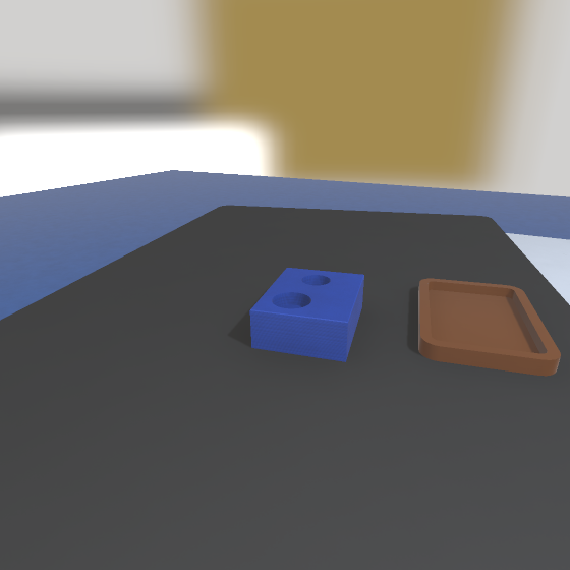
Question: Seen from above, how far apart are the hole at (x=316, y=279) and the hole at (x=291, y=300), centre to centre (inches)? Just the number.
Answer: 1.6

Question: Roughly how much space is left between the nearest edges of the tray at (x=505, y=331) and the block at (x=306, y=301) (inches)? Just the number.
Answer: 1.7

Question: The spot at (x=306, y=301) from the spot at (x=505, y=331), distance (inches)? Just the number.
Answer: 5.4

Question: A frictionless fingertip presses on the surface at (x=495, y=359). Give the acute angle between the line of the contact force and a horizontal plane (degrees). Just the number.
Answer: 1

